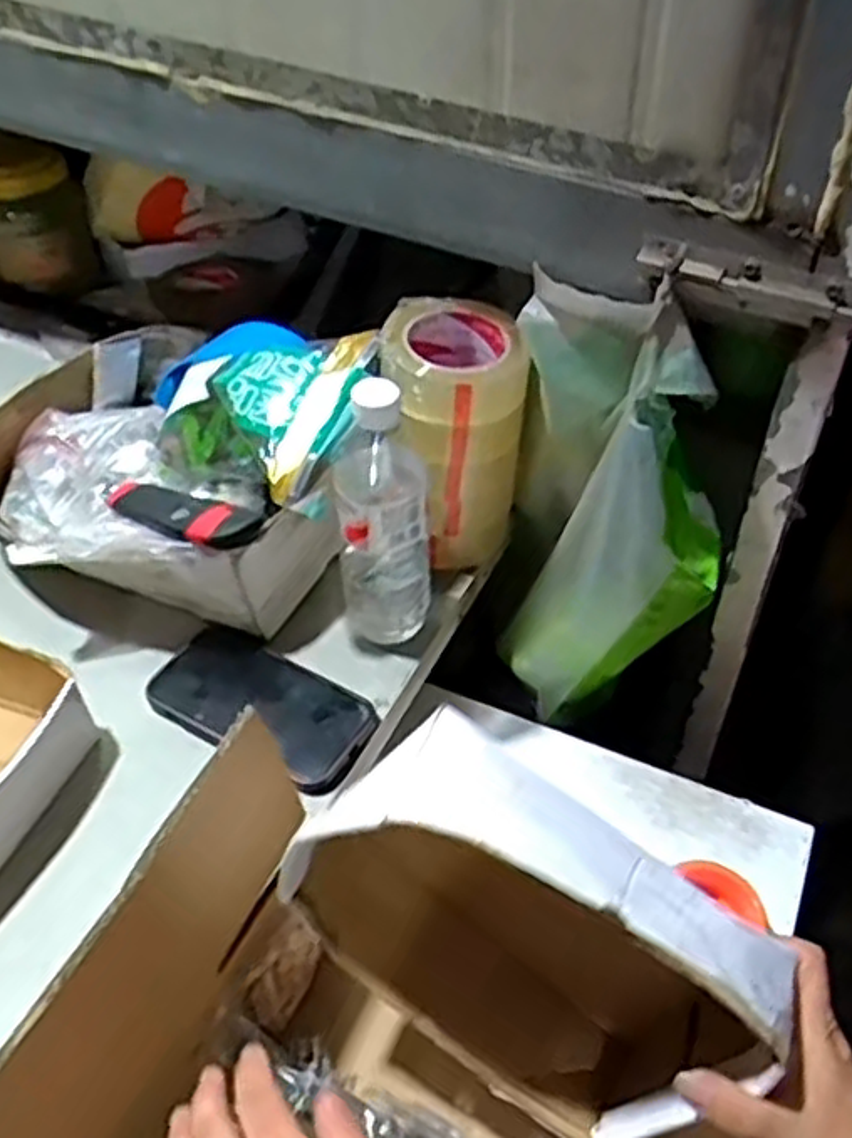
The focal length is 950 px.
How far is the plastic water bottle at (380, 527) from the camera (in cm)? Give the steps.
Edges: (366, 376), (398, 646)
Real size ≈ 19.8 cm
Size in the image = √((398 − 366)² + (646 − 376)²) = 272 px
Depth = focal length × real size ÷ size in the image = 950 × 19.8 ÷ 272 = 69.2 cm
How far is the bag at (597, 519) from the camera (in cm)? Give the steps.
Edges: (577, 288), (552, 721)
Real size ≈ 34.6 cm
Size in the image = √((577 − 552)² + (721 − 288)²) = 434 px
Depth = focal length × real size ÷ size in the image = 950 × 34.6 ÷ 434 = 75.7 cm
